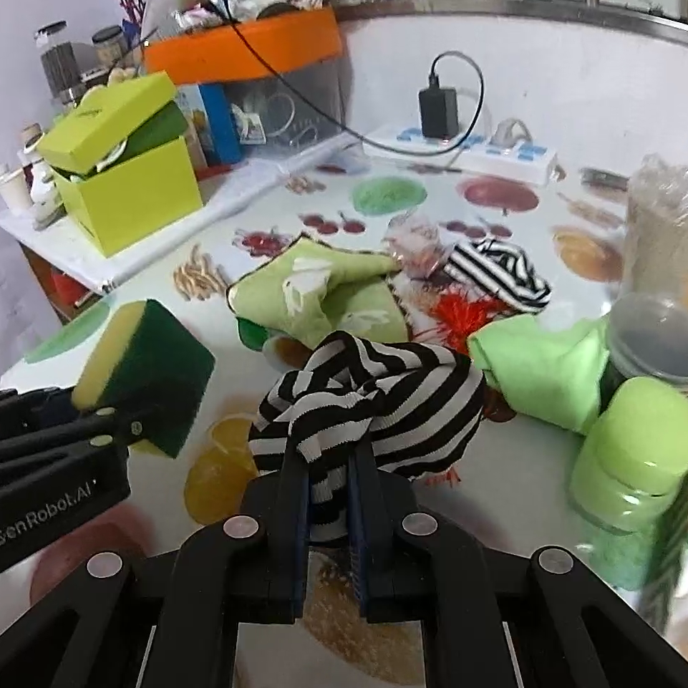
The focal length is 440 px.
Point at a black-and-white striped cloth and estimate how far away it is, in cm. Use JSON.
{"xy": [414, 399], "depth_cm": 12.2}
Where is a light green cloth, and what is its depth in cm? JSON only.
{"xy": [545, 376], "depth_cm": 20.3}
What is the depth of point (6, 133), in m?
0.750
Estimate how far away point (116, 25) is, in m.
0.813
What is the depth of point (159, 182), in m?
0.472
